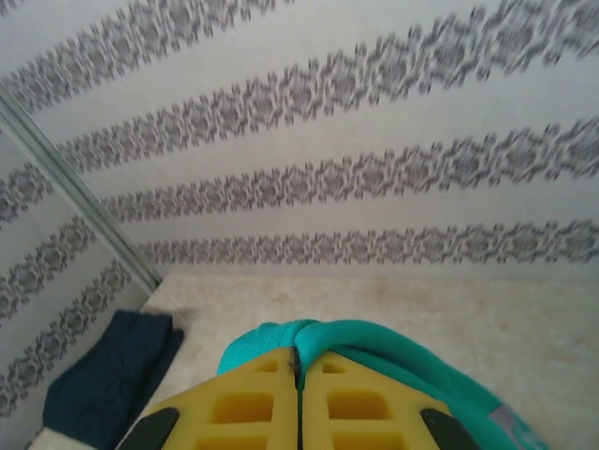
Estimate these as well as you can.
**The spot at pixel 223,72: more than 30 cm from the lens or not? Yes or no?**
yes

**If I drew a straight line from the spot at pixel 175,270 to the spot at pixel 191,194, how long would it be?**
28.1 cm

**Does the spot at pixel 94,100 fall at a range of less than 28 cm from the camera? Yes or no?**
no

